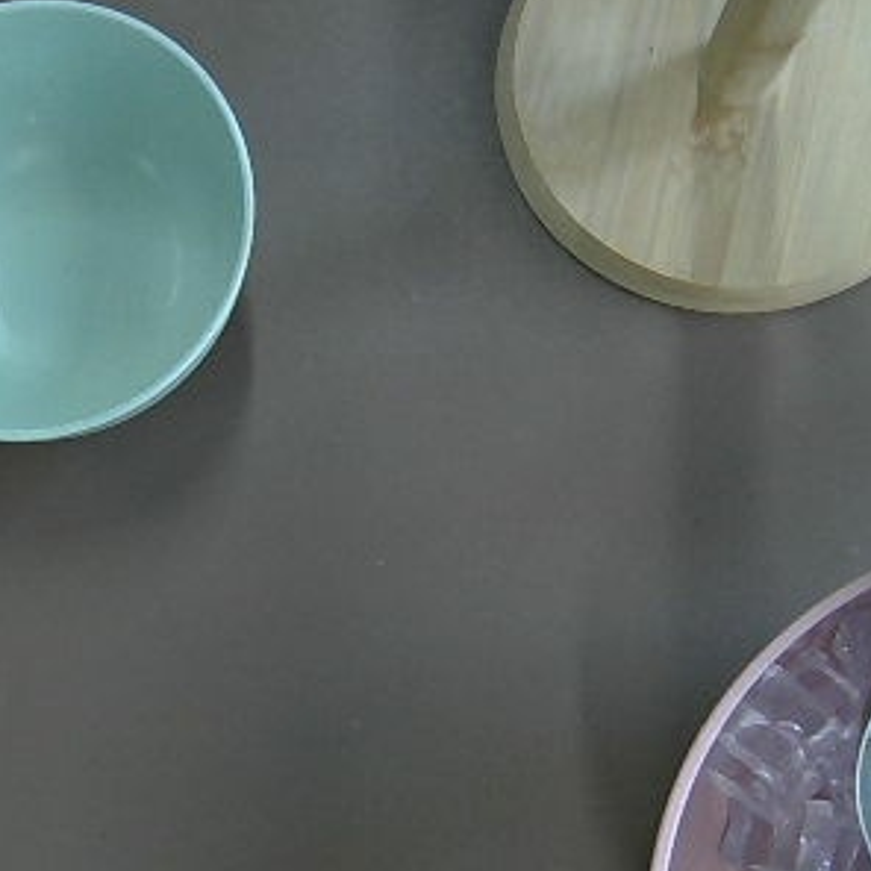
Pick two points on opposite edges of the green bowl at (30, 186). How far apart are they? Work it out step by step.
True size ~ 13.1 cm
Opposite edges: (29, 1), (29, 439)
Apparent size = 439 - 1 = 438 px
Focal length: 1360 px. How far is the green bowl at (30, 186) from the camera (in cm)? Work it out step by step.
Distance = focal length * true size / apparent size = 1360 * 13.1 / 438 = 40.7 cm
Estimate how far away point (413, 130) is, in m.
0.45
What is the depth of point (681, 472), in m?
0.43
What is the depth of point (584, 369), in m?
0.43
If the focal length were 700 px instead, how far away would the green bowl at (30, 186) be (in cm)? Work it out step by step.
Distance = focal length * true size / apparent size = 700 * 13.1 / 438 = 20.9 cm
